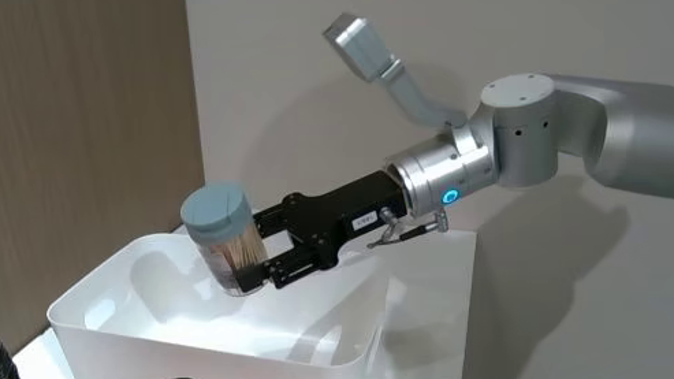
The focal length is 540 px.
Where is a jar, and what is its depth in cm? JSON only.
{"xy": [218, 214], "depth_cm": 38.6}
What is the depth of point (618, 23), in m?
0.70
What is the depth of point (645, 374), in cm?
91.2
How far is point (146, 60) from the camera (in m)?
0.80
